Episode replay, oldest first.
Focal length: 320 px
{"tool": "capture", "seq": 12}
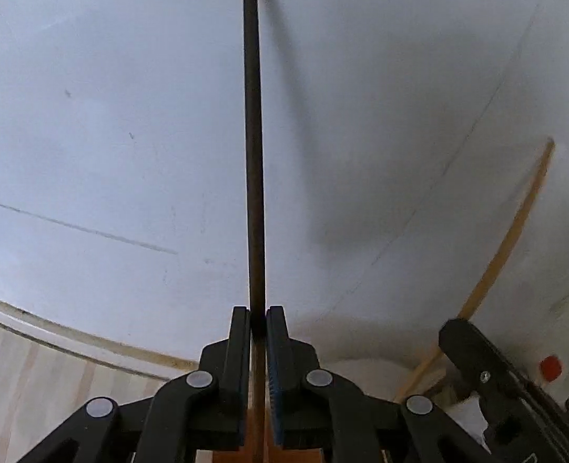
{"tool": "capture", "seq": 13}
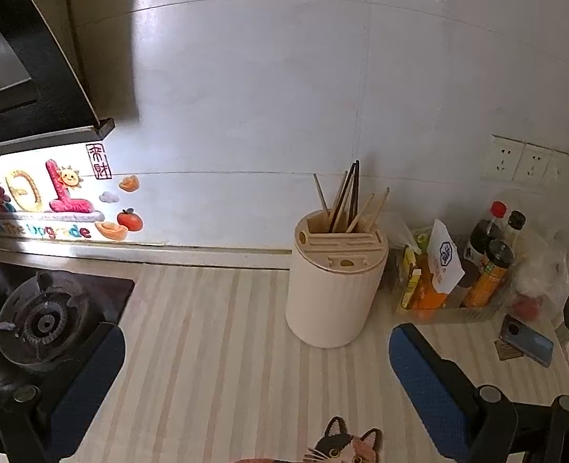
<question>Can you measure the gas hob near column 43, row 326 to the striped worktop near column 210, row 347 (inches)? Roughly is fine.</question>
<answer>About 13 in apart.</answer>
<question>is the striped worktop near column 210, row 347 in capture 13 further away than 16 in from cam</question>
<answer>Yes.</answer>
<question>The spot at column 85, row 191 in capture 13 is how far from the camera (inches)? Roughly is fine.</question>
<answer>I'd say 21 in.</answer>
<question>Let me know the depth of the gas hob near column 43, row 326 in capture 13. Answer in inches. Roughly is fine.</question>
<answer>That's 18 in.</answer>
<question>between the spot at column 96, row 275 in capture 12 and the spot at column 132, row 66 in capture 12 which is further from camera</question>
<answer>The spot at column 96, row 275 in capture 12 lies farther out.</answer>
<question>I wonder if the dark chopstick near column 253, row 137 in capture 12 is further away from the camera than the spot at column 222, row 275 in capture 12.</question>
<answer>No.</answer>
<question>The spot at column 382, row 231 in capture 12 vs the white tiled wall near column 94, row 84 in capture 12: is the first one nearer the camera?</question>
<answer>No.</answer>
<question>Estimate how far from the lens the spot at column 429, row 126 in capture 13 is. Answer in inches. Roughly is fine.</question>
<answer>Estimated at 19 in.</answer>
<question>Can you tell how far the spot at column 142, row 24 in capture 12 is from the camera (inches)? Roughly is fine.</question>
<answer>Somewhere near 4 in.</answer>
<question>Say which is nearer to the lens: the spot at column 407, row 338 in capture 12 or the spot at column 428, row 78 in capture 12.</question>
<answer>The spot at column 428, row 78 in capture 12 is nearer the lens.</answer>
